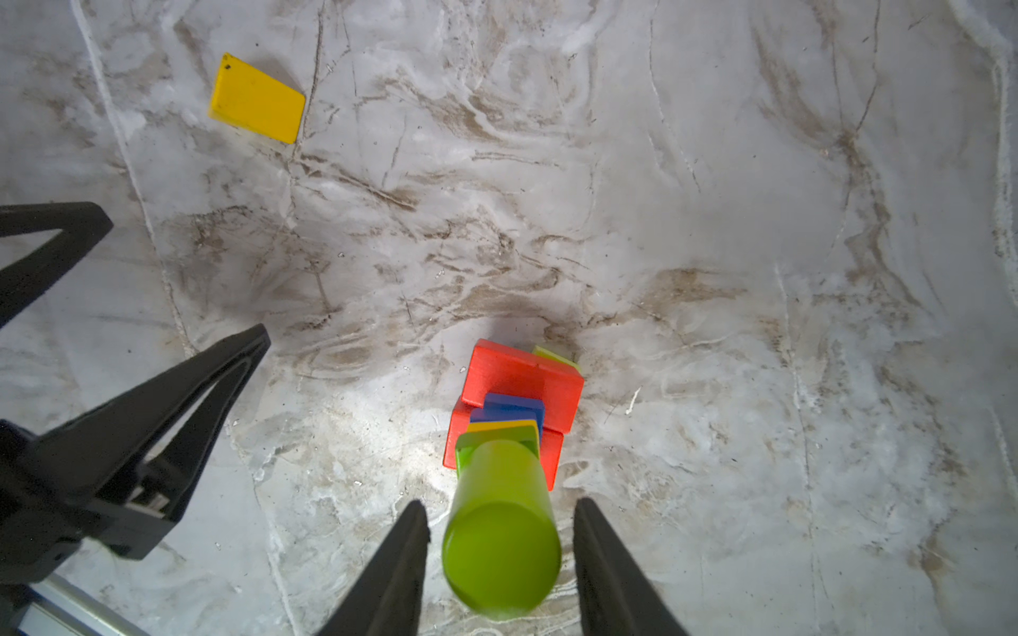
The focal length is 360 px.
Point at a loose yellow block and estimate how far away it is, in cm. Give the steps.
Position in the image: (256, 99)
Endpoints: (248, 130), (267, 74)
Span in pixels = sqrt((267 - 248)**2 + (130 - 74)**2) = 59 px
Physical span ~ 3.2 cm
Distance = focal length * physical span / span in pixels = 360 * 3.2 / 59 = 19.5 cm
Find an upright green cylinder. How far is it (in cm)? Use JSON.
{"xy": [501, 550], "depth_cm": 8.7}
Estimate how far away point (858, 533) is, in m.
0.23
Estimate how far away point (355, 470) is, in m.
0.24
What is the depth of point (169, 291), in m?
0.23
